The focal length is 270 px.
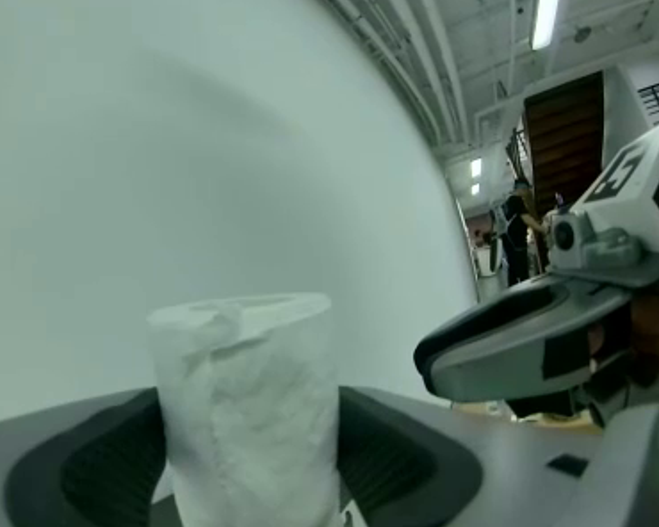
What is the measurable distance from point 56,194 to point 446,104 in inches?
118.09

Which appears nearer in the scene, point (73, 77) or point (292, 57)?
point (73, 77)

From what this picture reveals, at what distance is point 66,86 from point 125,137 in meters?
0.06

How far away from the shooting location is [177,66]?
21.2 cm

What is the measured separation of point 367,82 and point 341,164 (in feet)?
2.91

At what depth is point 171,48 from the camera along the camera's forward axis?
0.690ft

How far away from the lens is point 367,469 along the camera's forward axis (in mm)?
68

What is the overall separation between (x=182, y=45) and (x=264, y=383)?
1.169 feet

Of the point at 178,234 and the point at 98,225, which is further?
the point at 178,234

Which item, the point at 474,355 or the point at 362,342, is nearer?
the point at 474,355

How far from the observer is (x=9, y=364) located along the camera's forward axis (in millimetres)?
68

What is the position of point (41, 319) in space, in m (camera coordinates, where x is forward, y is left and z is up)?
(0.088, 0.148, -0.032)

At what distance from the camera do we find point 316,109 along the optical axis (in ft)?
1.63

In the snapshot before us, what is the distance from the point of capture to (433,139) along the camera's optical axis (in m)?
3.27

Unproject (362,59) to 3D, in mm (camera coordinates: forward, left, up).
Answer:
(1256, -231, 1059)

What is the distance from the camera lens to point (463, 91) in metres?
2.52

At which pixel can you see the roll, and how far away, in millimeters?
[248, 429], 61 millimeters

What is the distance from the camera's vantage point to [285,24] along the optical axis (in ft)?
1.75
